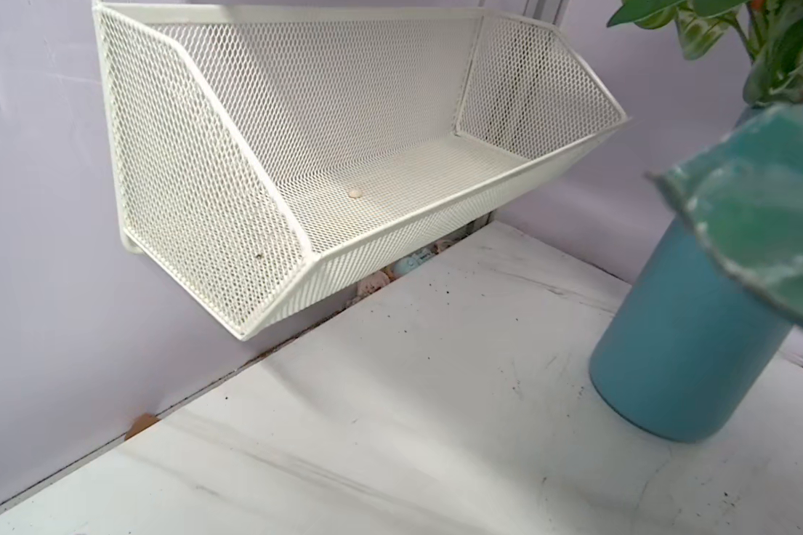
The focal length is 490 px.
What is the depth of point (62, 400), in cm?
31.4
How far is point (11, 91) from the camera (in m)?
0.224
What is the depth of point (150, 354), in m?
0.350
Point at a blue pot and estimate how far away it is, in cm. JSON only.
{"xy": [682, 348], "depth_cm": 33.1}
